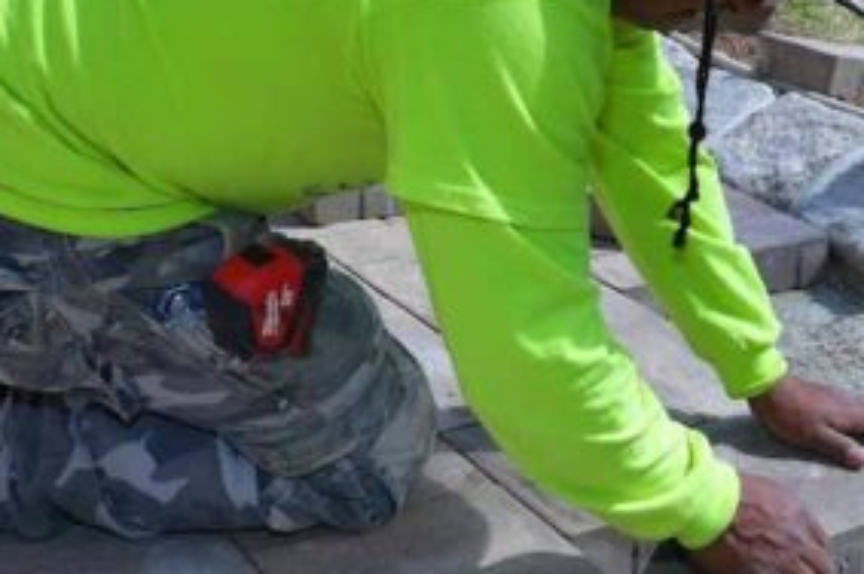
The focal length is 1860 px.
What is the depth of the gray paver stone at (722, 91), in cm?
453.1
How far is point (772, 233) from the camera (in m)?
3.79
